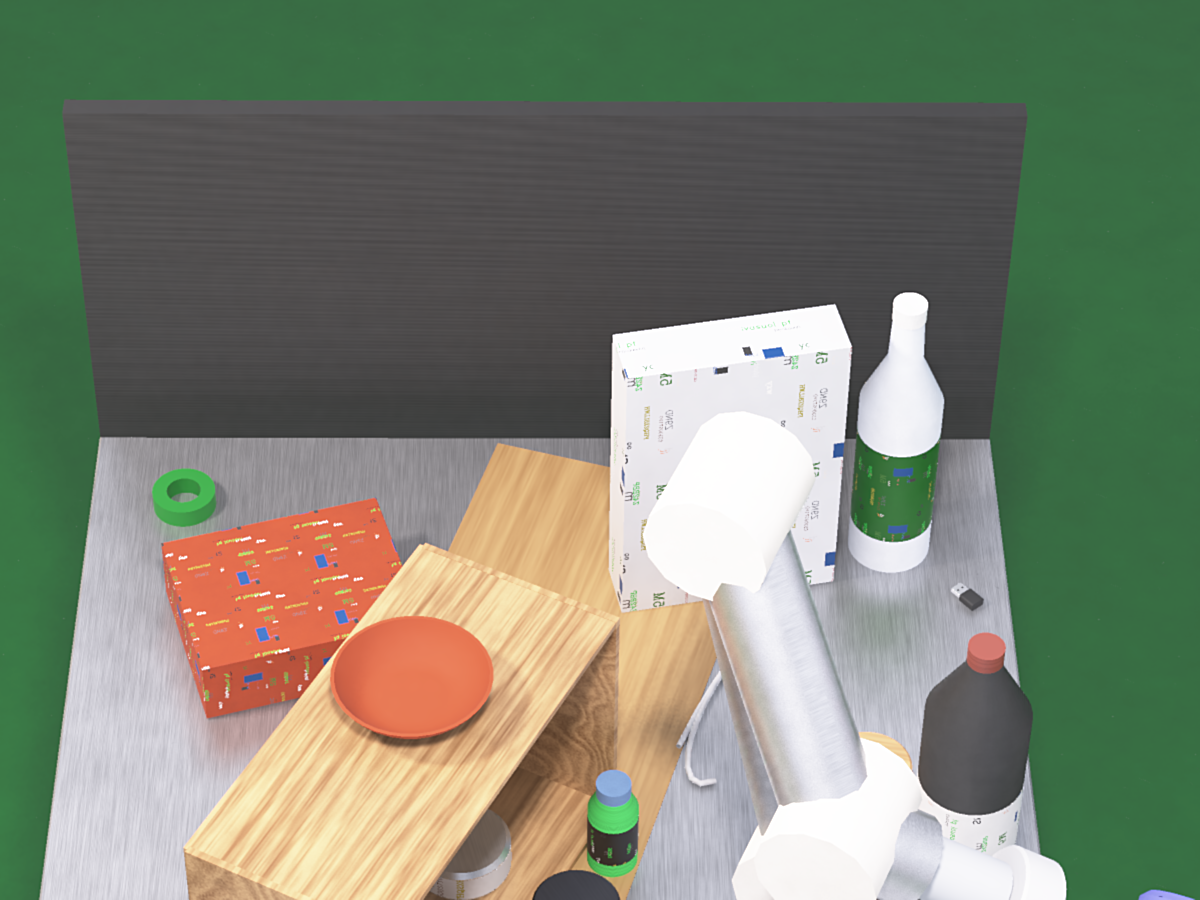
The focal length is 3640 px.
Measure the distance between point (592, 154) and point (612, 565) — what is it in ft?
1.24

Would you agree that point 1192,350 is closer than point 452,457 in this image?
No

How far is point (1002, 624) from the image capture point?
10.966 feet

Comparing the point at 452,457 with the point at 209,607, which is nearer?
the point at 209,607

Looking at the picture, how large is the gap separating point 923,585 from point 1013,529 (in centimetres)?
108.8

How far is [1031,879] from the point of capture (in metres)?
2.76

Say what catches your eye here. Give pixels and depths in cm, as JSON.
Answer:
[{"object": "bottle", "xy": [612, 825], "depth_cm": 307.5}, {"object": "box", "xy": [275, 599], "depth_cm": 326.3}]

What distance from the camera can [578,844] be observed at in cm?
314.0

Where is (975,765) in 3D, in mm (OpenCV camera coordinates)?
(303, 254, 2932)

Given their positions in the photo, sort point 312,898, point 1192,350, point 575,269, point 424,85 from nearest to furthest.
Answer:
point 312,898
point 575,269
point 1192,350
point 424,85

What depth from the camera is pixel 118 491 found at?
11.335ft

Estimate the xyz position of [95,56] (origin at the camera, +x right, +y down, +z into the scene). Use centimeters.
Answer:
(-70.7, -55.1, 509.8)

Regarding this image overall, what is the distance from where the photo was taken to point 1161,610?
435.0 centimetres

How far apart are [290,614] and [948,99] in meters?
2.05

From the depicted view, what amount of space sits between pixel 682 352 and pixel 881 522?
302 mm

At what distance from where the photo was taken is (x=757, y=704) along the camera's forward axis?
106.37 inches

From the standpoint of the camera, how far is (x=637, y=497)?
324.5cm

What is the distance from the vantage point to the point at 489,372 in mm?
3538
